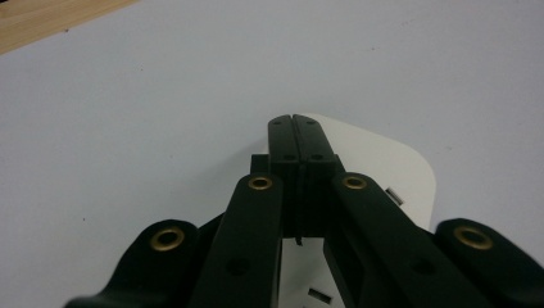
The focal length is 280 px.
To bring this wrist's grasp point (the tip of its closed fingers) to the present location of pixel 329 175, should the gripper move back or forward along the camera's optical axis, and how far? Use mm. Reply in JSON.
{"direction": "back", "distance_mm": 28}

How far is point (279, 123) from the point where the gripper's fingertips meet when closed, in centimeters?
1.6

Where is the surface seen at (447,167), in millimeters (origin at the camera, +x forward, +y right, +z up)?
(146, 92, -7)

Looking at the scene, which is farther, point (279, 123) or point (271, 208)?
point (279, 123)

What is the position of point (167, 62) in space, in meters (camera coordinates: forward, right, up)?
(0.186, -0.070, 0.062)

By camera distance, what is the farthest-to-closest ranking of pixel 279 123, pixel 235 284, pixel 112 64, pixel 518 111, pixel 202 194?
pixel 112 64, pixel 518 111, pixel 202 194, pixel 279 123, pixel 235 284

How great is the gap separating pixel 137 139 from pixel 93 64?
0.243ft

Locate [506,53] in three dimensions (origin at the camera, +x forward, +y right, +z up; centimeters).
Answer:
(18.1, 15.3, 6.6)

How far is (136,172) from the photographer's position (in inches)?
5.79

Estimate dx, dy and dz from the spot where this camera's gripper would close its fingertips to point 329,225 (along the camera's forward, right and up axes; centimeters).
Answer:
(-3.0, 0.7, -1.9)

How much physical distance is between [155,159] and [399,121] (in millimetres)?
138

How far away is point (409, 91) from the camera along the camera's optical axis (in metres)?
0.17

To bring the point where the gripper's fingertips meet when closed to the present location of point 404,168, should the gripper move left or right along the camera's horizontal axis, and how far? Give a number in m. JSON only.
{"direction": "right", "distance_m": 0.044}

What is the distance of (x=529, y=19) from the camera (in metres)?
0.20

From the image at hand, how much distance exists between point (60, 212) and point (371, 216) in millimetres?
148

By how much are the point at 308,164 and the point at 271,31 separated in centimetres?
14.7

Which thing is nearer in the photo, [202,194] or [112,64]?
[202,194]

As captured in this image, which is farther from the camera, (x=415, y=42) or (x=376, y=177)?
(x=415, y=42)

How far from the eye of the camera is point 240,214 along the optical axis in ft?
0.21

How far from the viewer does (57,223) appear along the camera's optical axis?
135 mm

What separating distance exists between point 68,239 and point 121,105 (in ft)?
0.26

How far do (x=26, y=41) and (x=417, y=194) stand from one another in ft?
0.88

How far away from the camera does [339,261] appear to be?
0.246 ft

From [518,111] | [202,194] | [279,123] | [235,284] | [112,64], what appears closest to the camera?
[235,284]

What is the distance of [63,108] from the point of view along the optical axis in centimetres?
16.8

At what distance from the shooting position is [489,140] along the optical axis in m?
0.15

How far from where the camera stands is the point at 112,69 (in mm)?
183
